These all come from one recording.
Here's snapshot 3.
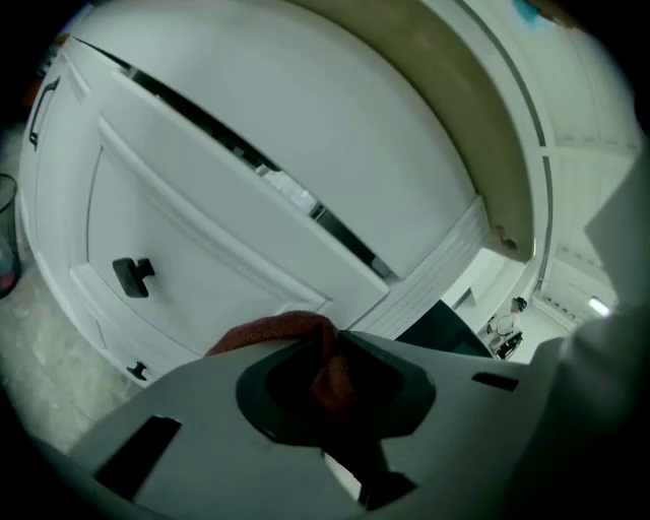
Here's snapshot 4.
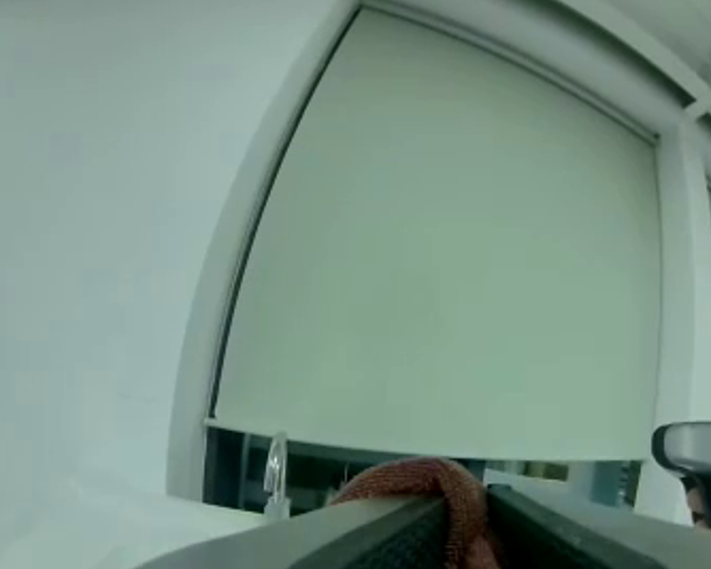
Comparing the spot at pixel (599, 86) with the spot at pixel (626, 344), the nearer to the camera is the spot at pixel (626, 344).
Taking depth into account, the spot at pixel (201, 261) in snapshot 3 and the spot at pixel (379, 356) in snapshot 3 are 4 inches apart.
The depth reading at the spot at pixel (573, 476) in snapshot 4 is 43 inches.
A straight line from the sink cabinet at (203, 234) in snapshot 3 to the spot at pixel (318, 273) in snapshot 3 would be 3 inches long.
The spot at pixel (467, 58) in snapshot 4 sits 44 inches from the camera.
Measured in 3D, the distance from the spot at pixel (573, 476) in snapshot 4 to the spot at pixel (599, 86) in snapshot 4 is 73 inches.
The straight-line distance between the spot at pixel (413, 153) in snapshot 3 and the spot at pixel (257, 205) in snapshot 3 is 3 inches.
